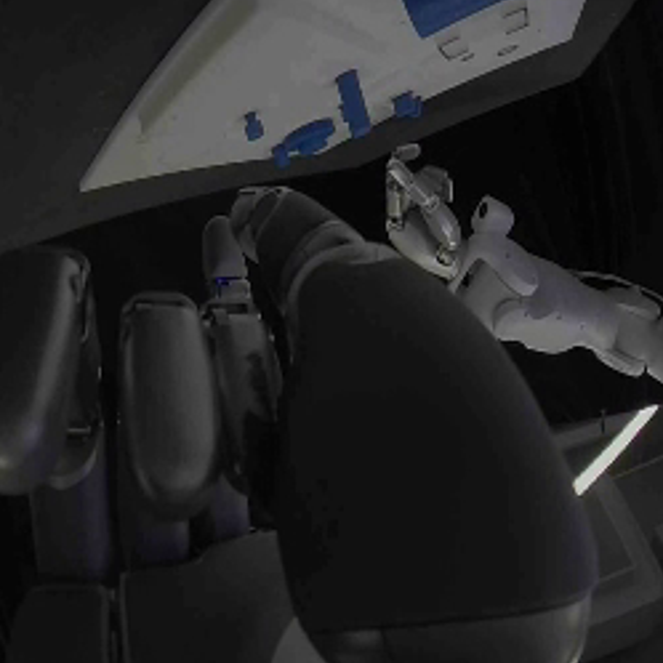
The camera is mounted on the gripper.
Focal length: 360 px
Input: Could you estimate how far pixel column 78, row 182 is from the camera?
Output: 22.7 cm.
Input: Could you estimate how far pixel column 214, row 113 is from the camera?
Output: 19.5 cm.
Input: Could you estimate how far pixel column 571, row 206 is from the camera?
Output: 118.8 cm.
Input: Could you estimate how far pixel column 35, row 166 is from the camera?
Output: 16.8 cm.
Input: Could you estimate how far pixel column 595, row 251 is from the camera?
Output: 120.8 cm.
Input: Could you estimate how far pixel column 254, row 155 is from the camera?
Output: 37.7 cm.
